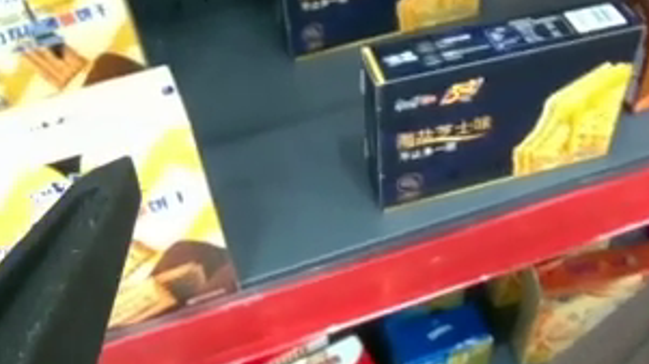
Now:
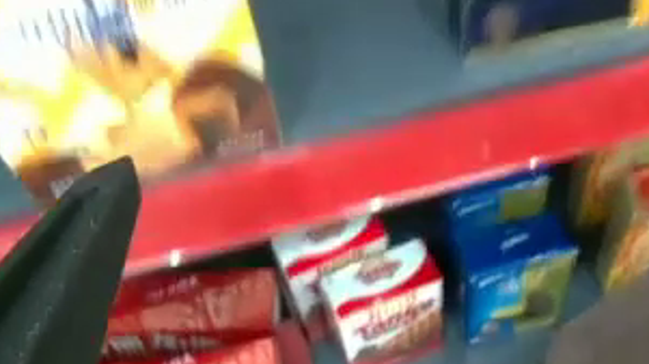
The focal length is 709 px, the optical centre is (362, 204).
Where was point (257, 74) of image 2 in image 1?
[220, 245]
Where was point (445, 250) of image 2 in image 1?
[379, 343]
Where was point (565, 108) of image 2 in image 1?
[465, 246]
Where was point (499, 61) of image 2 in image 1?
[411, 210]
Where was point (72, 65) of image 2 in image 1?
hidden
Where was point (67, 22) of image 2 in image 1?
hidden
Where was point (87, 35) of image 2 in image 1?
hidden
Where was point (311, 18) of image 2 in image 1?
[257, 175]
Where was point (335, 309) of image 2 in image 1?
out of view
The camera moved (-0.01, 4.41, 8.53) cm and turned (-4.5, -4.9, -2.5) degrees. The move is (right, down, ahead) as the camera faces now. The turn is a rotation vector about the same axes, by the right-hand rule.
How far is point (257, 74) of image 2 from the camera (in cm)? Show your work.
Same point in image 1: (220, 245)
Lens distortion: small
With the camera's turn undone = (220, 245) rotated by (4.5, 4.9, 2.5) degrees = (282, 184)
Shift in y = 184 - 74 = 110 px
Pixels from centre = 184 - 204 = -20 px
Depth = (focal length * move down - pixels from centre * move ahead) / shift = (709 * 4.41 - (-20) * 8.53) / 110 = (3126.69 - (-170.6)) / 110 = 3297.29 / 110 = 30.0 cm
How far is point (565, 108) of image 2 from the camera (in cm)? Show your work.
Same point in image 1: (465, 246)
Lens distortion: small
With the camera's turn undone = (465, 246) rotated by (4.5, 4.9, 2.5) degrees = (527, 196)
Shift in y = 196 - 108 = 88 px
Pixels from centre = 196 - 204 = -8 px
Depth = (focal length * move down - pixels from centre * move ahead) / shift = (709 * 4.41 - (-8) * 8.53) / 88 = (3126.69 - (-68.24)) / 88 = 3194.93 / 88 = 36.3 cm
